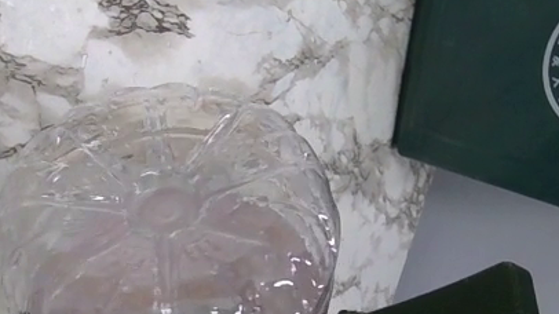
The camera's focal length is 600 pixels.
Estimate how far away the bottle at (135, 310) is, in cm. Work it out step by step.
True size ~ 6.9 cm
Opposite edges: (10, 310), (325, 310)
Size in the image = 325 - 10 = 315 px
Distance from the camera = focal length * true size / size in the image = 600 * 6.9 / 315 = 13.1 cm
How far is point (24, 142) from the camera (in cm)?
26.9
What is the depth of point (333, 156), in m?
0.53
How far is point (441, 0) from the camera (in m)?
0.55
